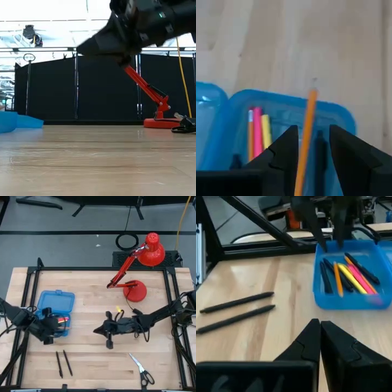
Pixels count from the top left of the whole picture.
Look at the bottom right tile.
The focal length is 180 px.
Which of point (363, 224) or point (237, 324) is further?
point (363, 224)

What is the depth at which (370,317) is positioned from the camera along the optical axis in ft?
0.936

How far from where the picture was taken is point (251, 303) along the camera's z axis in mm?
351

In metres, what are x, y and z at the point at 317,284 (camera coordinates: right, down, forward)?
(0.048, -0.019, 0.352)

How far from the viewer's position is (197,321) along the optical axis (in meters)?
0.331

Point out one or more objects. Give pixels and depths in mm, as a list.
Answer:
- tray (352, 282): 347 mm

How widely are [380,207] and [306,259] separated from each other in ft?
11.373

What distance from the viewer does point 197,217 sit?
1.440ft

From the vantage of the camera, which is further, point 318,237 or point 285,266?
point 285,266

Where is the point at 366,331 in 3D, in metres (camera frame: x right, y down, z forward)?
(0.110, 0.057, 0.265)

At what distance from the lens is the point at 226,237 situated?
3.012 meters

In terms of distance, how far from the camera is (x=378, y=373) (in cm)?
4.0

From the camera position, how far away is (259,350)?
264 millimetres

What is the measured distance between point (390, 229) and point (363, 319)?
0.399 meters

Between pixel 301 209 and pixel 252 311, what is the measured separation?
18.9 cm

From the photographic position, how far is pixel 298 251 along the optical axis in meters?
0.486

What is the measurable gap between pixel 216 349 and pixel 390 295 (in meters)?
0.284

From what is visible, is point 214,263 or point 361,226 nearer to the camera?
point 361,226
